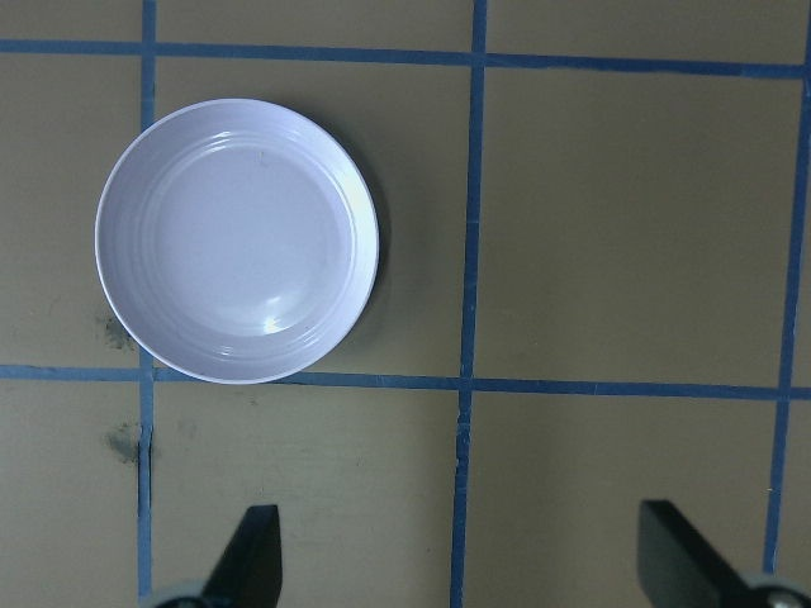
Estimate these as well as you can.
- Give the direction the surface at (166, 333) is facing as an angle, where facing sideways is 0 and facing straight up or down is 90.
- 47°
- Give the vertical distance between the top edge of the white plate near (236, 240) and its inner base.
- 24 millimetres
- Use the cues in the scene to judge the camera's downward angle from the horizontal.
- 86°
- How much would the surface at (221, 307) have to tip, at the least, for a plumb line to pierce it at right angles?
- 2°
